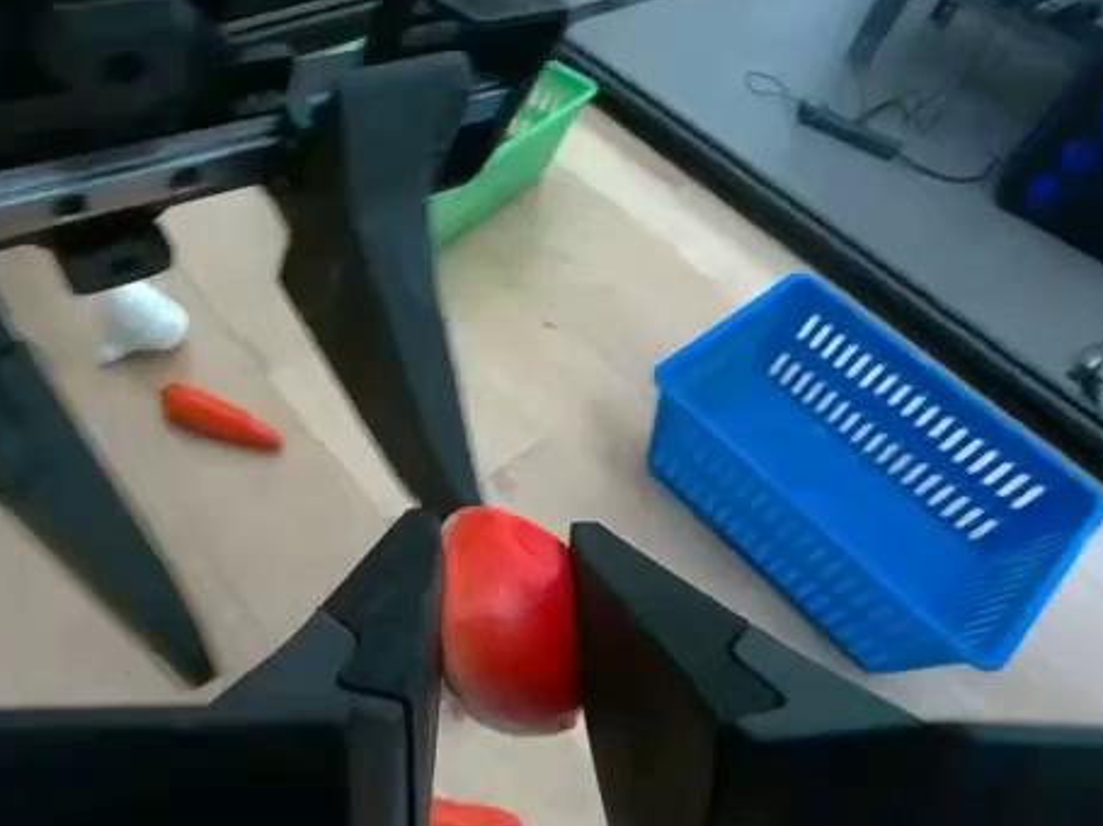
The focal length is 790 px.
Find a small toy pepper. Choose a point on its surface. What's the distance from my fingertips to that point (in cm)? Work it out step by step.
Where the fingertips would meet: at (518, 546), depth ≈ 10.9 cm
Small toy pepper: at (510, 616), depth ≈ 8.9 cm
Forward = object depth - fingertip depth = 8.9 - 10.9 = -2.0 cm
Right of the fingertips ≈ -0.3 cm
Down from the fingertips ≈ 0.5 cm
Straight-line distance = sqrt(forward^2 + right^2 + down^2) = sqrt((-2.0)^2 + (-0.3)^2 + 0.5^2) = 2.1 cm
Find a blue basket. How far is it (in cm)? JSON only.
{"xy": [871, 507], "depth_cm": 35.2}
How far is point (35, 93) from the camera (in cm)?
11.6
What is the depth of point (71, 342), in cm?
34.7
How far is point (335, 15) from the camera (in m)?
0.152
